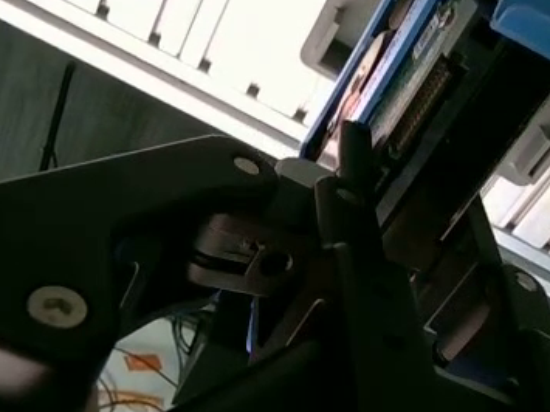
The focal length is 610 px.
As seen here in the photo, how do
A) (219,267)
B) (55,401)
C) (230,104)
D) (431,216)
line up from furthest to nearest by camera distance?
(230,104)
(431,216)
(219,267)
(55,401)

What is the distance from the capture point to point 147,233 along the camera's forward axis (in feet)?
0.314

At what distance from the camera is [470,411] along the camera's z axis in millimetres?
83

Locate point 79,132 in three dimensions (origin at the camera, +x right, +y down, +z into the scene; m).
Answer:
(-0.431, -0.163, 1.446)

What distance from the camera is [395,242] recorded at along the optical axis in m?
0.136

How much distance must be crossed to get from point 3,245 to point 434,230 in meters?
0.088

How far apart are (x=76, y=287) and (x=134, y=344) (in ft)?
5.045

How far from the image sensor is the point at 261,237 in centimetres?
11.0

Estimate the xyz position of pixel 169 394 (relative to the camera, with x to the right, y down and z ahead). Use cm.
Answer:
(-26.8, 48.8, 161.0)

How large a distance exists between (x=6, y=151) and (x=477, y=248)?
4.994 feet

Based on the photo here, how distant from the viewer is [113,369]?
1589mm

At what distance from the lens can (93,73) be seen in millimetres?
1374

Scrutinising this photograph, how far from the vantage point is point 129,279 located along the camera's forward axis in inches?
3.82

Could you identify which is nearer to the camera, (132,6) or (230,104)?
(132,6)

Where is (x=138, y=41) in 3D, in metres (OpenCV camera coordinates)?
(-0.098, -0.120, 0.469)

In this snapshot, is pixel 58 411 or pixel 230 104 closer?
pixel 58 411

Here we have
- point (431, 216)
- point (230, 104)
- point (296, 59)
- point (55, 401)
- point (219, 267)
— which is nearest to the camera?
point (55, 401)

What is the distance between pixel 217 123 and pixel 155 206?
1.313ft

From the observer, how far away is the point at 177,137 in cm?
141.6

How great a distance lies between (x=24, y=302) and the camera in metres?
0.073

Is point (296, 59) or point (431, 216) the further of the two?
point (296, 59)

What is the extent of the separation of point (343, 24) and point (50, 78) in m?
1.106

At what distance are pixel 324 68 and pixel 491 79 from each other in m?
0.335
